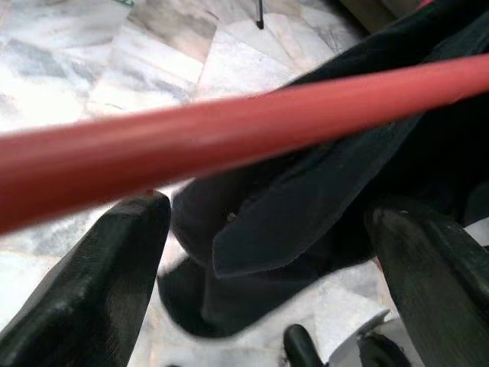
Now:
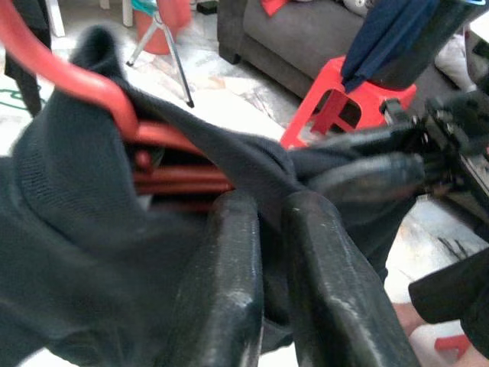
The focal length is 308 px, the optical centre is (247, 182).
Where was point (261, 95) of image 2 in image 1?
[336, 33]
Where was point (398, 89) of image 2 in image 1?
out of view
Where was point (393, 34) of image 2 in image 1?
out of view
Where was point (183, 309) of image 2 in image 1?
on the gripper
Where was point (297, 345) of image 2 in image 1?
on the gripper
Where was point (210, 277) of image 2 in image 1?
on the gripper
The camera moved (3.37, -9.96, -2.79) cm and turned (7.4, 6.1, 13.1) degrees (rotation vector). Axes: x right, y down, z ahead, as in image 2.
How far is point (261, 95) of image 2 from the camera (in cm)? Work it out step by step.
In image 1: (336, 33)
Lens distortion: small
With the camera's turn undone = (336, 33) rotated by (-7.4, -6.1, -13.1) degrees = (269, 70)
Parallax in y = 70 − 95 = -25 px
Pixels from centre = 70 − 182 = -112 px
Depth = (focal length × move down − pixels from centre × move ahead) ÷ parallax = (308 × (-9.96) − (-112) × (-2.79)) ÷ (-25) = (-3067.68 − 312.48) ÷ (-25) = -3380.16 ÷ (-25) = 135.2 cm
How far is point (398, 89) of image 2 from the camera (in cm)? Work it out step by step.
In image 1: out of view, so can't triangulate
Estimated depth ≈ 89.9 cm
